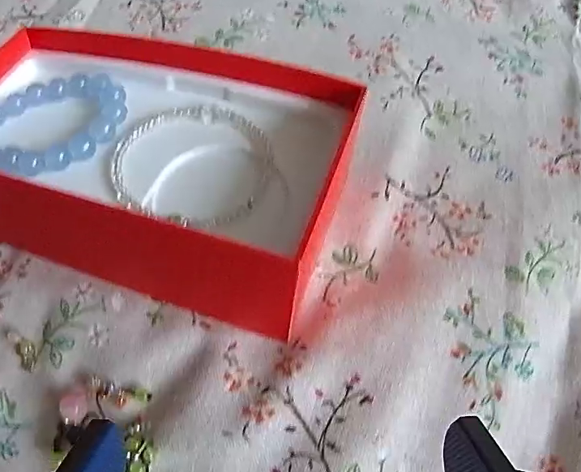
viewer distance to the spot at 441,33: 298mm.
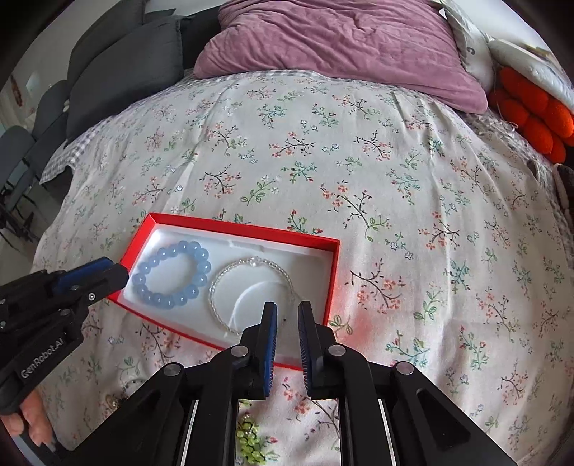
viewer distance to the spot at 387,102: 291mm.
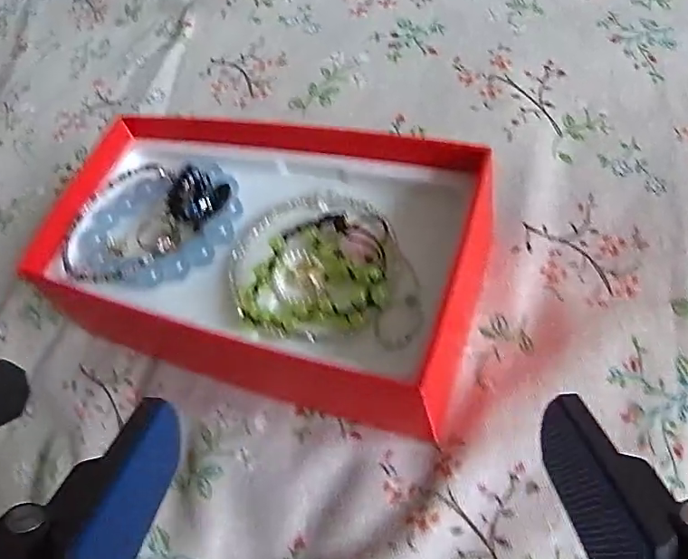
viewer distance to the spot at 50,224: 224mm.
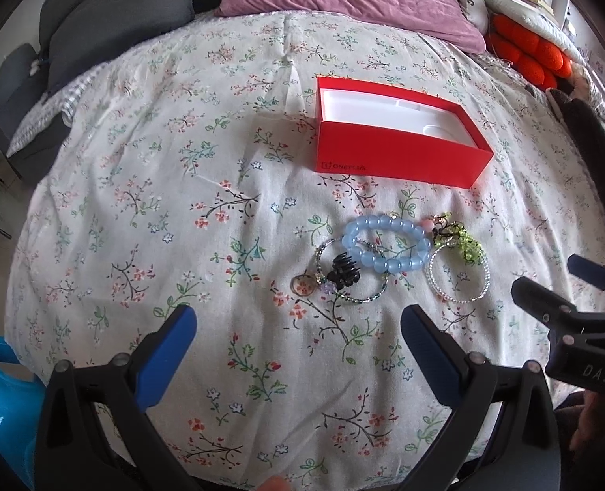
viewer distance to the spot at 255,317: 163mm.
